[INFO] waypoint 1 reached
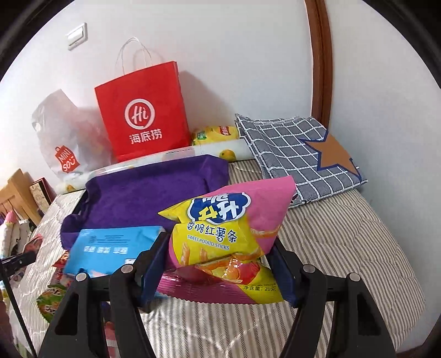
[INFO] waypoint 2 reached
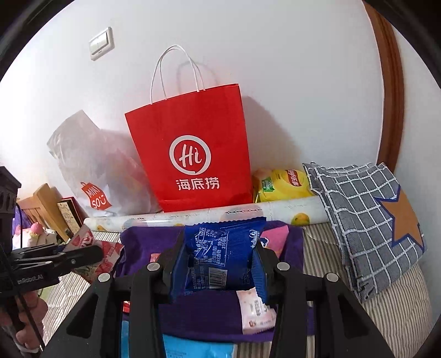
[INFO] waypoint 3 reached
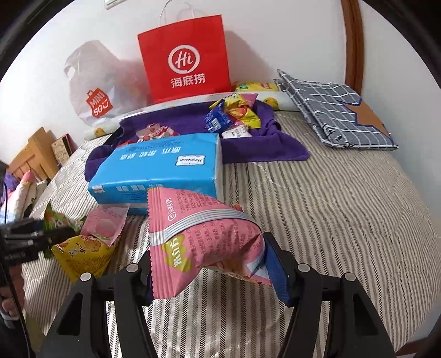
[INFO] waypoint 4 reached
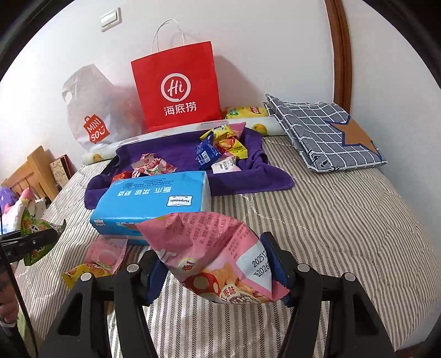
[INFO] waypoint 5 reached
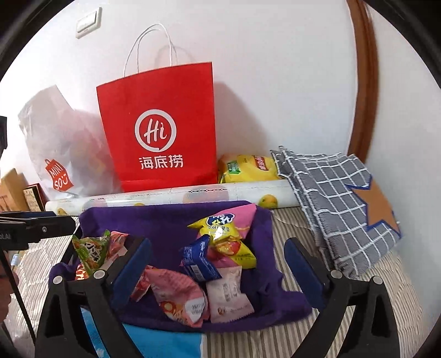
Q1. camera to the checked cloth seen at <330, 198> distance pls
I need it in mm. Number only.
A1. 285

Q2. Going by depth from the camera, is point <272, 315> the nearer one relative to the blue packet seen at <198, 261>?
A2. yep

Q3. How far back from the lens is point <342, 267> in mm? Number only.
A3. 174

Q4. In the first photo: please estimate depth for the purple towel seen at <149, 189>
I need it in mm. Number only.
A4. 357

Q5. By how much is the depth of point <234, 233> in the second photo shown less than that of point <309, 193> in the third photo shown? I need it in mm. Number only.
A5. 87

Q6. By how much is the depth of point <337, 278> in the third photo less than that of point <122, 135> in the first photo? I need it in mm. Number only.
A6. 333

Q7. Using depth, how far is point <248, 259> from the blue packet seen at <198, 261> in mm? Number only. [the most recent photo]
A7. 67

